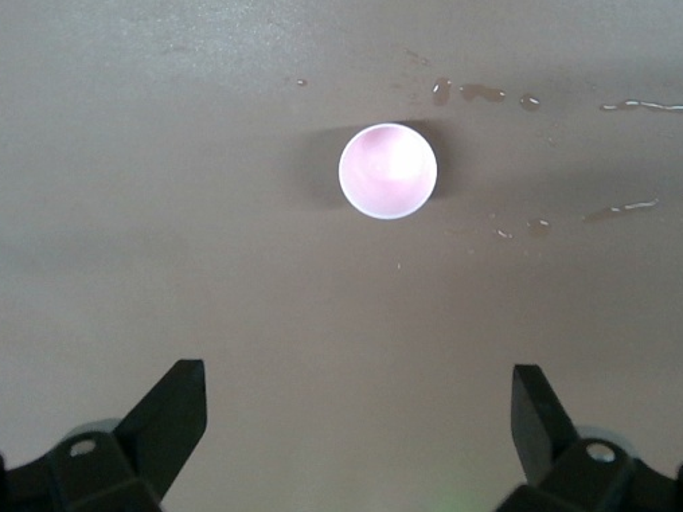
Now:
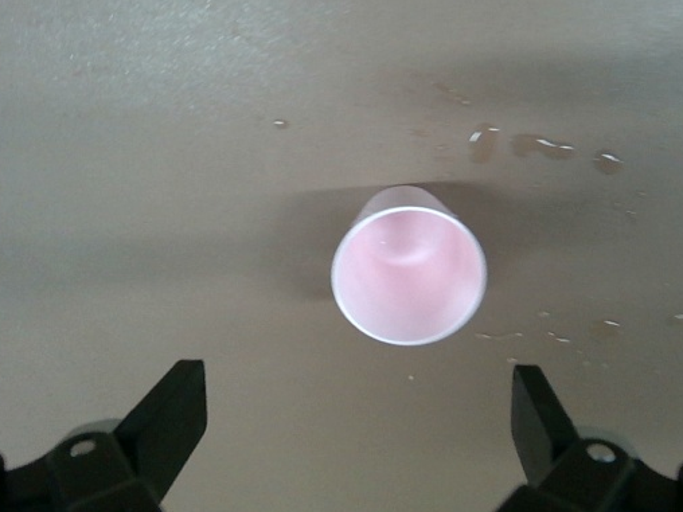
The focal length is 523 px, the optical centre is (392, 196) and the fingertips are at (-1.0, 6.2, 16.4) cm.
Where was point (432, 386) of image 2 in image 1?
[413, 270]
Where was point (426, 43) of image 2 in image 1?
[400, 24]
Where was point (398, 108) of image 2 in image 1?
[382, 69]
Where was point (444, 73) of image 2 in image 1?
[414, 44]
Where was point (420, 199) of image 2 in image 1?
[394, 124]
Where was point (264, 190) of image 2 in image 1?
[290, 129]
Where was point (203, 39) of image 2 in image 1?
[248, 26]
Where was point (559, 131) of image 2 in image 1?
[495, 81]
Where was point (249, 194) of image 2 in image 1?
[280, 132]
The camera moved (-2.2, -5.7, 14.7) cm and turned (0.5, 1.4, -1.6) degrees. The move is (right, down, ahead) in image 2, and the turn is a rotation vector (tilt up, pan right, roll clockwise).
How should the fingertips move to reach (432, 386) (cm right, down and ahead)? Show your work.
In image 1: (413, 270)
Lens distortion: small
With the camera's turn undone = (413, 270) rotated by (-0.5, -1.4, 1.6) degrees = (398, 275)
Parallax in y = 275 - 386 = -111 px
Pixels from centre = 275 - 196 = 79 px
Depth = (focal length * move down - pixels from centre * move ahead) / parallax = (523 * (-5.7) - 79 * 14.7) / (-111) = (-2981.1 - 1161.3) / (-111) = -4142.4 / (-111) = 37.3 cm
Right of the camera = (x - centre x) * depth / focal length = (432 - 392) * 37.3 / 523 = 2.9 cm
Down from the camera = (y - centre y) * depth / focal length = (386 - 196) * 37.3 / 523 = 13.6 cm
Offset = (right, down, depth) - fingertips = (2.9, 13.6, 37.3) - (-1.0, 6.2, 16.4) = (3.9, 7.4, 20.9) cm
Is that point where the fingertips would close? no
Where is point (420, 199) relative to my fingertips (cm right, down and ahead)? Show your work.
In image 1: (394, 124)
Lens distortion: small
With the camera's turn undone = (394, 124) rotated by (-0.5, -1.4, 1.6) degrees = (383, 129)
Parallax in y = 129 - 199 = -70 px
Pixels from centre = 129 - 196 = -67 px
Depth = (focal length * move down - pixels from centre * move ahead) / parallax = (523 * (-5.7) - (-67) * 14.7) / (-70) = (-2981.1 - (-984.9)) / (-70) = -1996.2 / (-70) = 28.5 cm
Right of the camera = (x - centre x) * depth / focal length = (420 - 392) * 28.5 / 523 = 1.5 cm
Down from the camera = (y - centre y) * depth / focal length = (199 - 196) * 28.5 / 523 = 0.2 cm
Offset = (right, down, depth) - fingertips = (1.5, 0.2, 28.5) - (-1.0, 6.2, 16.4) = (2.5, -6.0, 12.1) cm
Is that point where the fingertips would close? no
